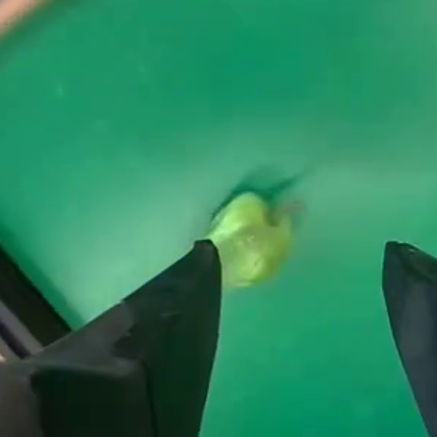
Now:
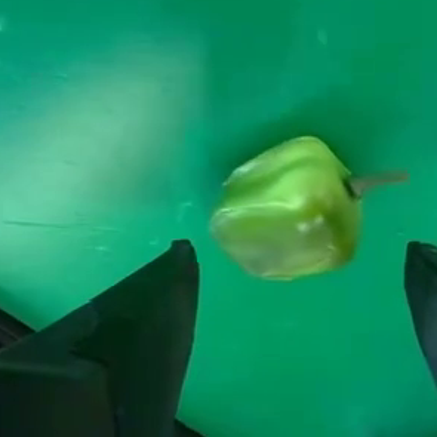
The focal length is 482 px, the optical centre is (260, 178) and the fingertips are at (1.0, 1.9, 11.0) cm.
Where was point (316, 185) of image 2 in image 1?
[245, 219]
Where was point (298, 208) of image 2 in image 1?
[235, 233]
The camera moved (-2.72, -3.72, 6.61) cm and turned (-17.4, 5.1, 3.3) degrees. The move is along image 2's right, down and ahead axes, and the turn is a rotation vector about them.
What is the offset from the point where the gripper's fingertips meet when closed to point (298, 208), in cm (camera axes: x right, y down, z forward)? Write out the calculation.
In image 1: (235, 233)
Lens distortion: small
Without the rotation = (235, 233) rotated by (17.4, -5.1, -3.3) degrees = (190, 88)
Shift in y = 88 − 208 = -120 px
Pixels from centre = 88 − 178 = -90 px
Depth = (focal length × move down − pixels from centre × move ahead) ÷ shift = (482 × (-3.72) − (-90) × 6.61) ÷ (-120) = (-1793.04 − (-594.9)) ÷ (-120) = -1198.14 ÷ (-120) = 10.0 cm
Right of the camera = (x − centre x) × depth ÷ focal length = (298 − 260) × 10.0 ÷ 482 = 0.8 cm
Down from the camera = (y − centre y) × depth ÷ focal length = (208 − 178) × 10.0 ÷ 482 = 0.6 cm
From the fingertips = (right, down, depth) − fingertips = (0.8, 0.6, 10.0) − (1.0, 1.9, 11.0) = (-0.2, -1.3, -1.0) cm
Between the fingers? maybe
